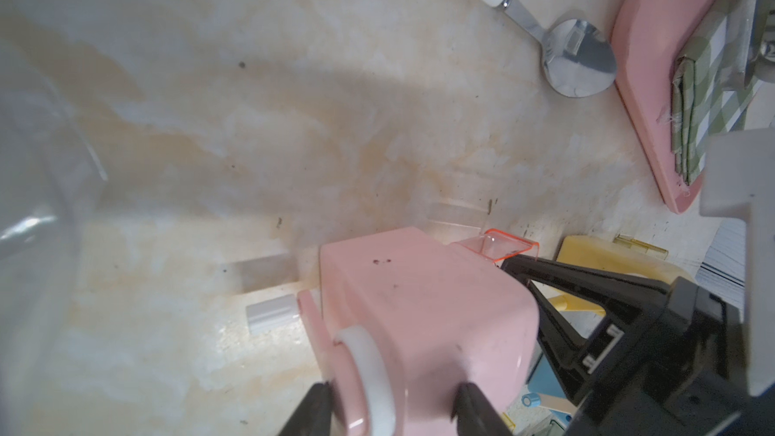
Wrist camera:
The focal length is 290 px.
Q1. how to center the jaws on the spoon? left or right, up or down, how much
A1. The planar move that aligns the end effector with the spoon is 11.4 cm right and 9.0 cm up.

Q2. If the hand keeps moving straight where it points, how far until the fingertips are level with the spoon?
A2. The along-axis distance from the fingertips to the spoon works out to 12.8 cm.

